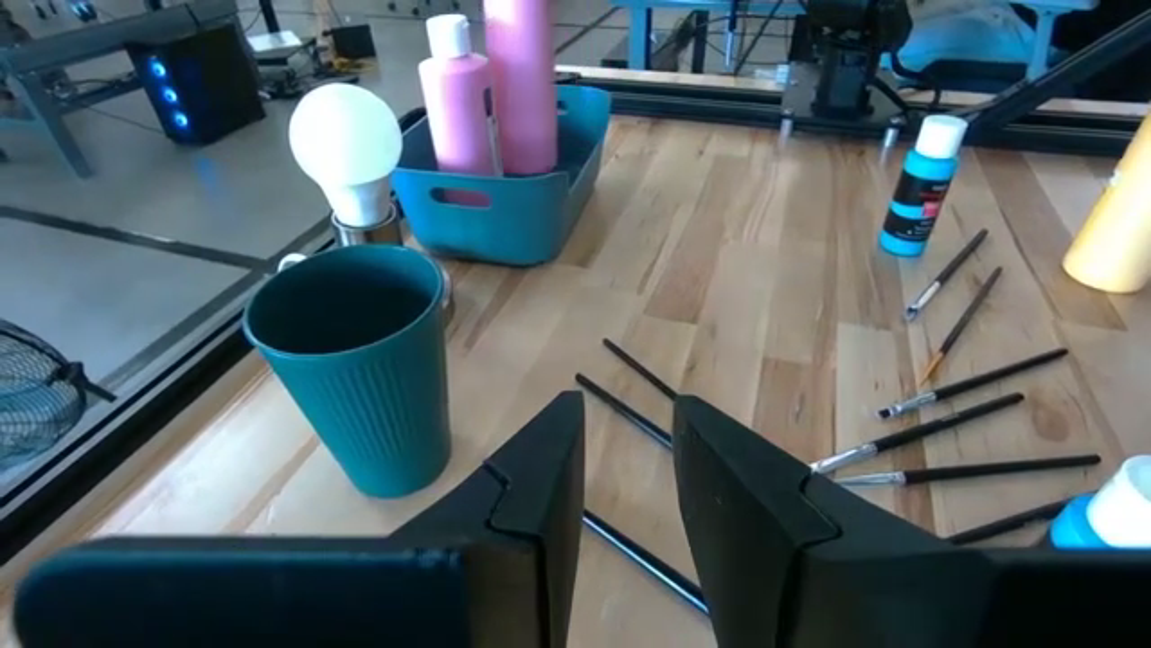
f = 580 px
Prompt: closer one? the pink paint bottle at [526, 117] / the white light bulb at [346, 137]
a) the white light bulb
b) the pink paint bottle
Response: a

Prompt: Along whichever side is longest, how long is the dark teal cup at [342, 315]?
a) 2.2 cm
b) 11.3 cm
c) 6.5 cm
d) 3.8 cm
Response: b

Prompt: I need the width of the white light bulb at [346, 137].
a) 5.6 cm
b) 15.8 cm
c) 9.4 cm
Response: a

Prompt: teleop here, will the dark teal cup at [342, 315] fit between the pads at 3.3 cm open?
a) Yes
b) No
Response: b

